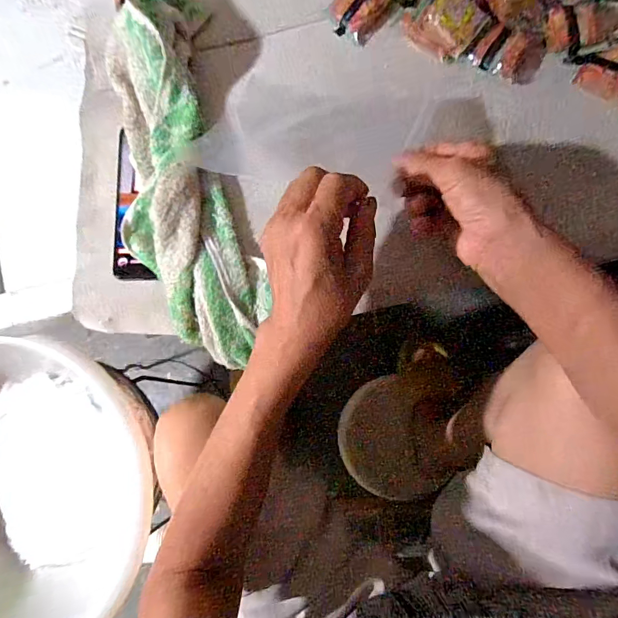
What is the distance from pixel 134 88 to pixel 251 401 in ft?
1.123

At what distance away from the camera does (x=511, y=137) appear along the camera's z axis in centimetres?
38.0

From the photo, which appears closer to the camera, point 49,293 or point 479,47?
point 479,47

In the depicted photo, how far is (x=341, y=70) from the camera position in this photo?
41.6cm

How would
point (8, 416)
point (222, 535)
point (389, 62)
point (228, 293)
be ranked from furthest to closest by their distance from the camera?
point (8, 416), point (389, 62), point (228, 293), point (222, 535)

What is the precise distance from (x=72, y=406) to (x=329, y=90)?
0.529 metres

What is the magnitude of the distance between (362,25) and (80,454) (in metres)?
0.649

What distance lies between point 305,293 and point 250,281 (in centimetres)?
11.7

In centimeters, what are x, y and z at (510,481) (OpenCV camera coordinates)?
(19.5, 16.8, 35.4)

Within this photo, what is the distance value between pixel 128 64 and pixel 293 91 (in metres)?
0.165

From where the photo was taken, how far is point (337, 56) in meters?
0.416

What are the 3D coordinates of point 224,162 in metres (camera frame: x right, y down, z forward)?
(-0.079, -0.136, 0.399)

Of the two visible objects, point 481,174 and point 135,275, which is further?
point 135,275

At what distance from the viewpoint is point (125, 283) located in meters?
0.419

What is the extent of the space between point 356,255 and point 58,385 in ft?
1.627

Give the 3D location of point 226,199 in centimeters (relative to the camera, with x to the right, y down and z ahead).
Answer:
(-7.6, -10.0, 39.0)

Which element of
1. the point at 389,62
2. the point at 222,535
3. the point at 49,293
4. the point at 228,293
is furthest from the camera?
the point at 49,293

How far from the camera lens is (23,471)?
1.805 feet

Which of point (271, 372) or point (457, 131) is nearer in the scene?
point (271, 372)

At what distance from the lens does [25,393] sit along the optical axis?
0.545 m

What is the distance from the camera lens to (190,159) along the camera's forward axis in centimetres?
38.7

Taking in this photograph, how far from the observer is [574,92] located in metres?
0.373

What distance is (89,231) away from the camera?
428 mm
